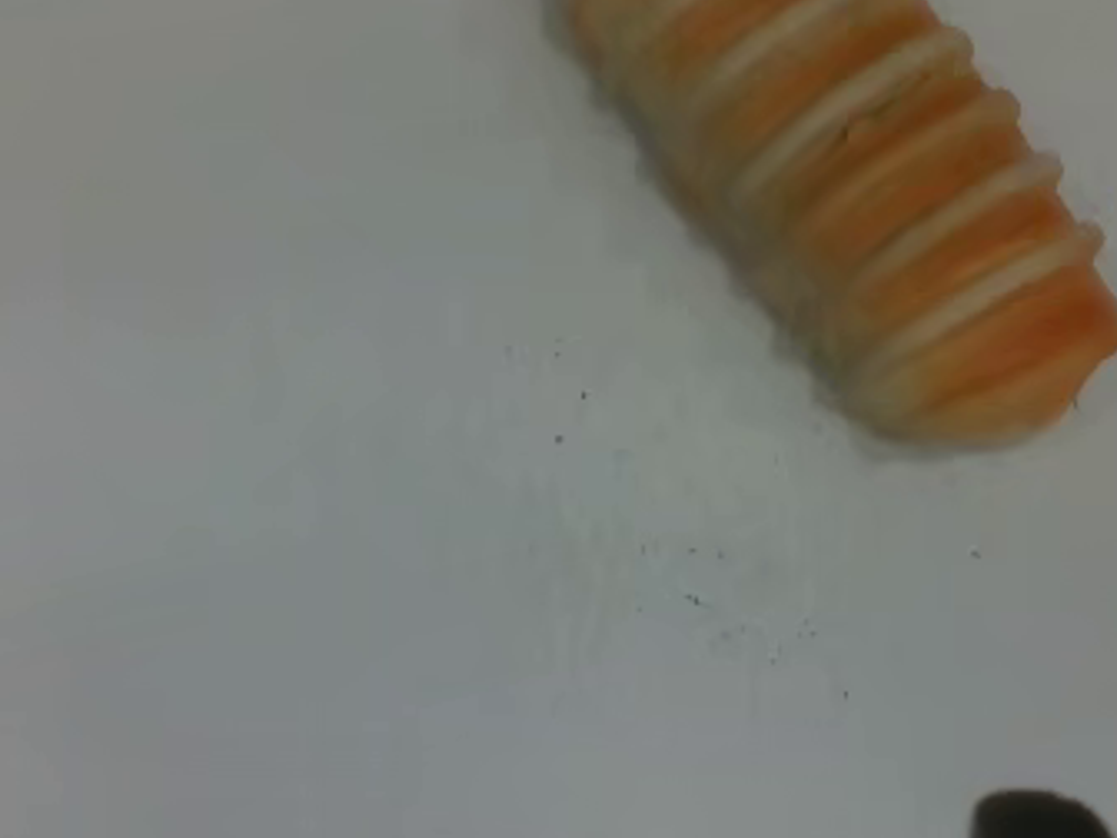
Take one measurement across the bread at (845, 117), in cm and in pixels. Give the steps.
Physical size ≈ 6.4 cm
Edges: (700, 225), (959, 33)
Apparent size = √((959 − 700)² + (225 − 33)²) = 322 px
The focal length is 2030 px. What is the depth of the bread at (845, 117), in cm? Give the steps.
Depth = focal length × physical size / apparent size = 2030 × 6.4 / 322 = 40.3 cm
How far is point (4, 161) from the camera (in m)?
0.408
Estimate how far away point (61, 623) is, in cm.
38.9
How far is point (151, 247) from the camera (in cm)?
40.8
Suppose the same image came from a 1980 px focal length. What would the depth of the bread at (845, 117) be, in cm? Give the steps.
Depth = focal length × physical size / apparent size = 1980 × 6.4 / 322 = 39.4 cm
